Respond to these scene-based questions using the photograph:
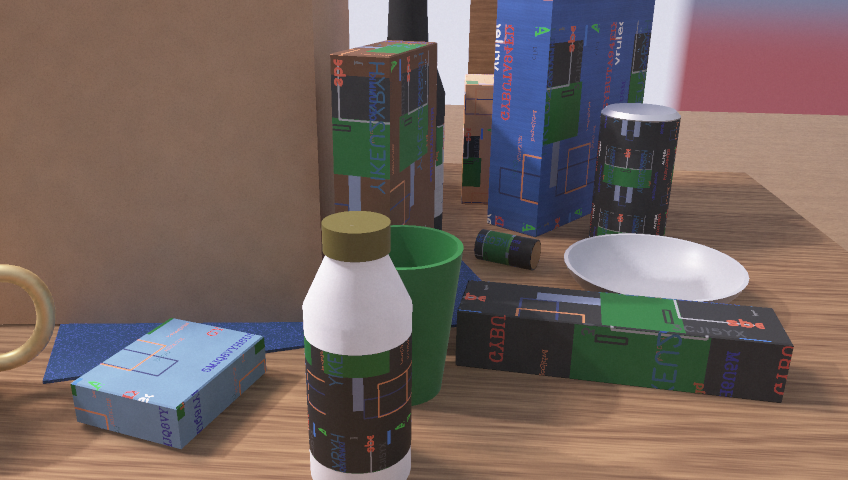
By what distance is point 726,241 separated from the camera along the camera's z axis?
67.0 centimetres

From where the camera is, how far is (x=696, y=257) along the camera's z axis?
57.5 centimetres

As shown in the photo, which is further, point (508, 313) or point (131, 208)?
point (131, 208)

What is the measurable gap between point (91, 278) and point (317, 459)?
237 mm

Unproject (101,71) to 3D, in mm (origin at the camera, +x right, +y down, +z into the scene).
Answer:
(-194, -102, 437)

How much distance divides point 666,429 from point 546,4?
36.6cm

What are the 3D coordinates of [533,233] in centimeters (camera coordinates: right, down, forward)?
(10.1, -0.6, 67.2)

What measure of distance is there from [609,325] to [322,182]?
0.687 feet

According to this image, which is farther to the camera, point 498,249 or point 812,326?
point 498,249

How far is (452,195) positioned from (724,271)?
1.054 feet

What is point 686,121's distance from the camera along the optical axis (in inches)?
181.52

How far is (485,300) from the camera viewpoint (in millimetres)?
454

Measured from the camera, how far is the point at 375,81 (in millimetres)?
407

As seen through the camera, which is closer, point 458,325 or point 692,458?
point 692,458

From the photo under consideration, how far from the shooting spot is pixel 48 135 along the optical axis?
1.475 feet

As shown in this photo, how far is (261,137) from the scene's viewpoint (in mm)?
456

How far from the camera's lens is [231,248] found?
481 millimetres
